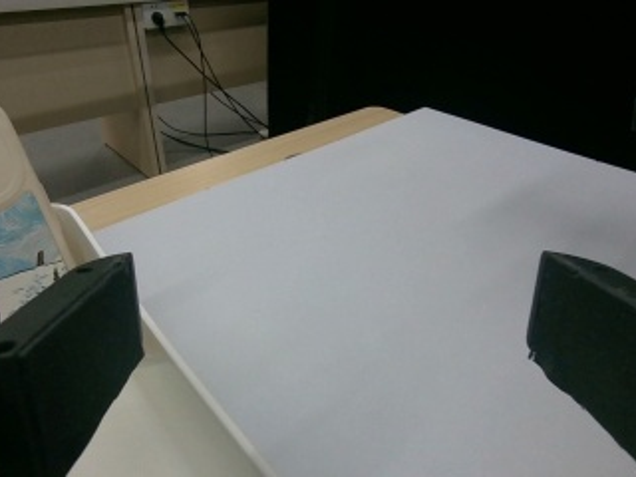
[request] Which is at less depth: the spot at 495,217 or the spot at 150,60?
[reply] Going with the spot at 495,217.
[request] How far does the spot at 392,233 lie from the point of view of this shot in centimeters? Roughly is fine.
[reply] 40 centimeters, roughly.
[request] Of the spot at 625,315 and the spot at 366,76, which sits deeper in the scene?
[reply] That's the spot at 366,76.
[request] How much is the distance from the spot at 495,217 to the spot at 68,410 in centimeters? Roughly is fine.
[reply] Approximately 42 centimeters.
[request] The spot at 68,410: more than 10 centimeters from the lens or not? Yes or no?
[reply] no
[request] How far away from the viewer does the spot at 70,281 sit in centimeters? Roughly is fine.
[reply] I'd estimate 8 centimeters.
